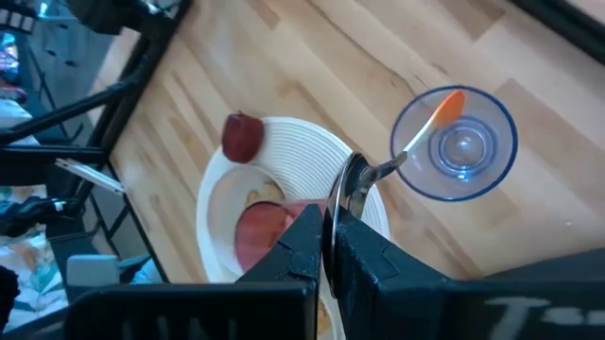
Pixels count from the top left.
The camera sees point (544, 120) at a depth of 30.7 cm.
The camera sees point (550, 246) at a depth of 30.7 cm.
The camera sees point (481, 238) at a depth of 34.0 cm.
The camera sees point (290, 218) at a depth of 28.5 cm.
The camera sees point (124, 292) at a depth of 3.4 cm.
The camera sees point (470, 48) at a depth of 34.1 cm.
